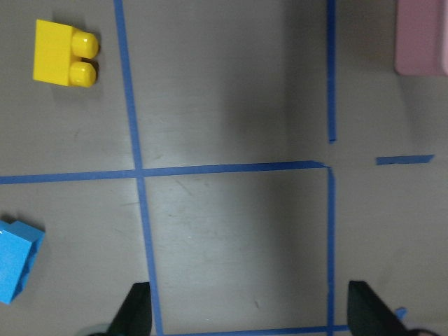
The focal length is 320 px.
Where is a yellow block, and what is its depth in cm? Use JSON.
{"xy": [61, 48], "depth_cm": 35.0}
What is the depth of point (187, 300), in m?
0.452
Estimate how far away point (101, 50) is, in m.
0.377
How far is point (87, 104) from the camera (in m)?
0.390
